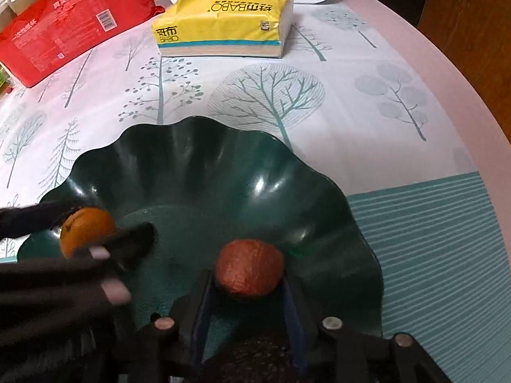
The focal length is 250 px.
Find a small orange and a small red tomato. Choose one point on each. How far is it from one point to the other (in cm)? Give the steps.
Small orange: pixel (88, 225), depth ≈ 11.5 cm
Small red tomato: pixel (249, 266), depth ≈ 10.1 cm
Gap across the image ≈ 9.0 cm
Depth gap = 11.5 - 10.1 = 1.4 cm
Straight-line distance = √(gap across the image² + depth gap²) = √(9.0² + 1.4²) = 9.1 cm
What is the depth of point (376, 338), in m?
0.069
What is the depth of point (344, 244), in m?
0.113
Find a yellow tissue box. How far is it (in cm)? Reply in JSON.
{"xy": [211, 19], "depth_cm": 17.2}
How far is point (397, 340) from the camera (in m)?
0.063
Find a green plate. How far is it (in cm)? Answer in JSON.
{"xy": [211, 183], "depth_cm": 14.5}
